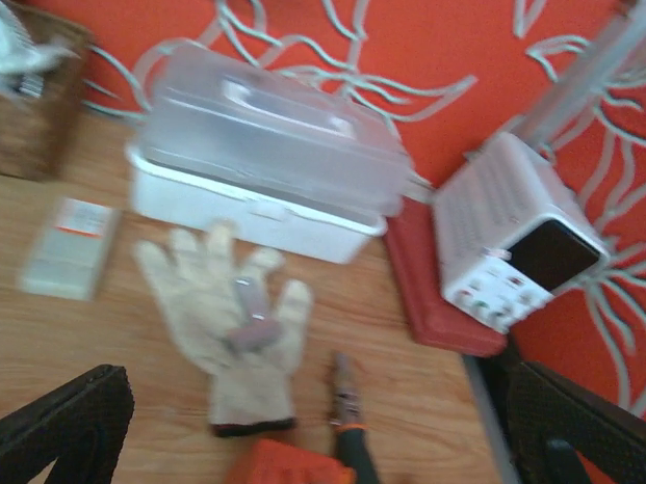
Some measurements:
Question: Depth to the spot at pixel column 588, row 446, please.
Answer: 68 mm

Question: closer one? the spot at pixel column 589, row 165 / the spot at pixel column 282, row 196
Answer: the spot at pixel column 282, row 196

Question: Measure the spot at pixel column 573, row 93 to the spot at pixel column 282, row 196, straight line.
Answer: 405 mm

Question: What is the depth value of the spot at pixel column 205, row 431?
Answer: 294 mm

Question: Depth estimate for the spot at pixel column 592, row 332, please.
Answer: 436 mm

Question: Distance from the spot at pixel column 592, row 332 to the spot at pixel column 588, row 446?
Answer: 447 mm

Question: Compute the depth of the spot at pixel column 589, row 27 in camera coordinates.
Answer: 484 mm

